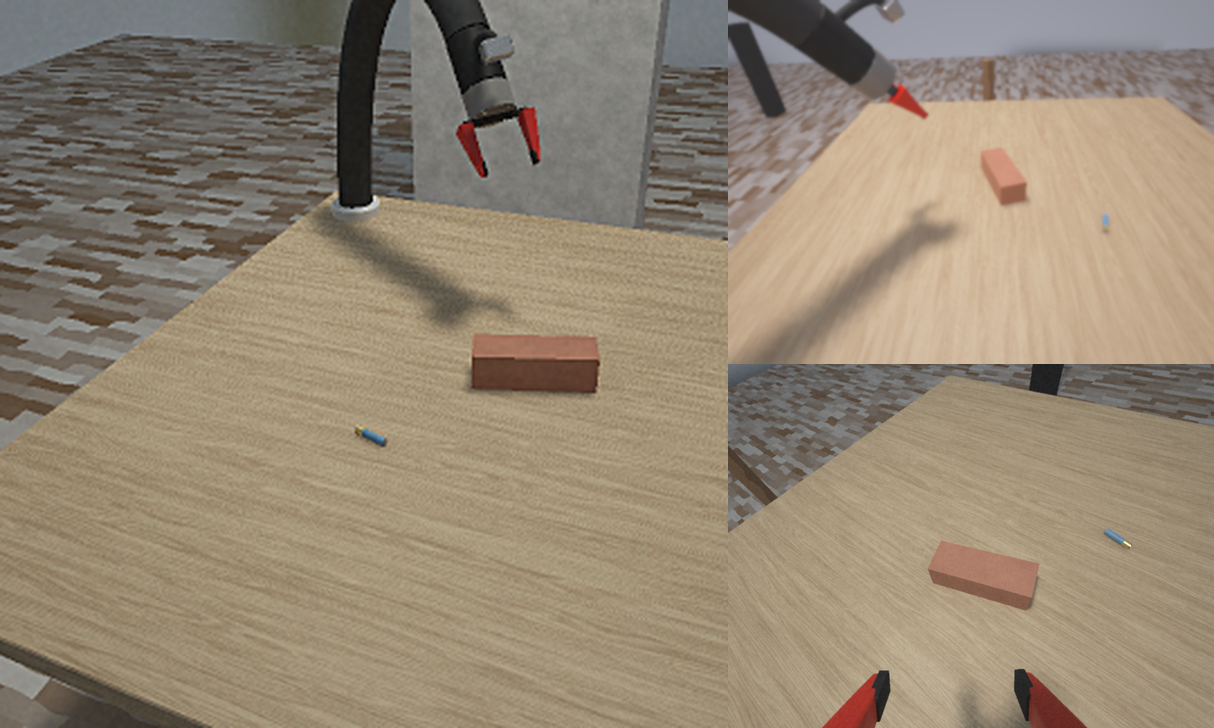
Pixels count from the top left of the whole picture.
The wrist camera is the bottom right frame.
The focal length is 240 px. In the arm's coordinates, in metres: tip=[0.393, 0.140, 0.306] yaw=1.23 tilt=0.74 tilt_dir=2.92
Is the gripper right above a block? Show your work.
Block: at (984, 574)
Going straight down, the gripper lands at: (969, 698)
Offset right in the picture ≈ 0.033 m
Offset up in the picture ≈ 0.156 m
Picture right, in the arm's axes = (cos(yaw), sin(yaw)) = (cos(1.23), sin(1.23)) = (0.334, 0.942)
Picture up, in the arm's axes = (-sin(yaw), cos(yaw)) = (-0.942, 0.334)
Move = offset right × picture right + offset up × picture up = 0.033 × (0.334, 0.942) + 0.156 × (-0.942, 0.334) = (-0.136, 0.083) m
Target = tip + move = (0.393, 0.140) + (-0.136, 0.083) = (0.257, 0.223) m
Length of the move = √((-0.136)² + 0.083²) = 0.159 m
Lined up (within 0.02 m)? 0.159 ≥ 0.02, so no
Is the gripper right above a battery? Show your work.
Battery: at (1118, 538)
Going straight down, the gripper lands at: (969, 698)
Offset right in the picture ≈ 0.258 m
Offset up in the picture ≈ 0.230 m
Picture right, in the arm's axes = (cos(yaw), sin(yaw)) = (cos(1.23), sin(1.23)) = (0.334, 0.942)
Picture up, in the arm's axes = (-sin(yaw), cos(yaw)) = (-0.942, 0.334)
Move = offset right × picture right + offset up × picture up = 0.258 × (0.334, 0.942) + 0.230 × (-0.942, 0.334) = (-0.130, 0.320) m
Target = tip + move = (0.393, 0.140) + (-0.130, 0.320) = (0.263, 0.460) m
Length of the move = √((-0.130)² + 0.320²) = 0.345 m
Lined up (within 0.02 m)? 0.345 ≥ 0.02, so no
